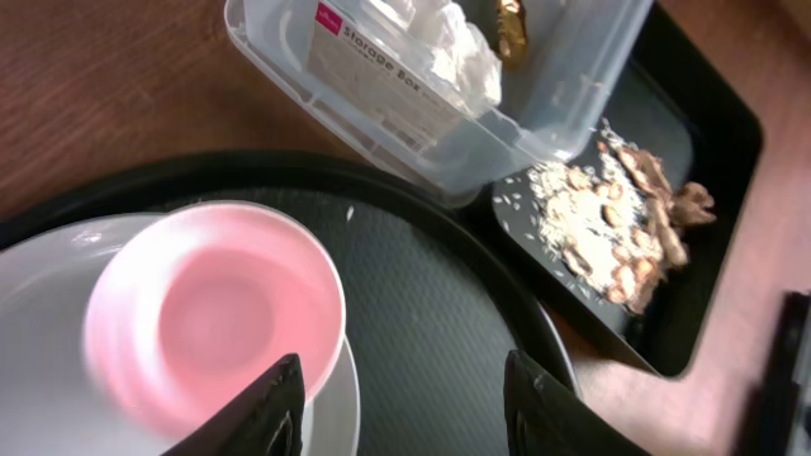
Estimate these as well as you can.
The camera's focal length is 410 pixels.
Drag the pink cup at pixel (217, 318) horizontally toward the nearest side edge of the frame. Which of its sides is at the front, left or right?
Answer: Left
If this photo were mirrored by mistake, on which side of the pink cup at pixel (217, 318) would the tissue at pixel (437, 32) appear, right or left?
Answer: Left
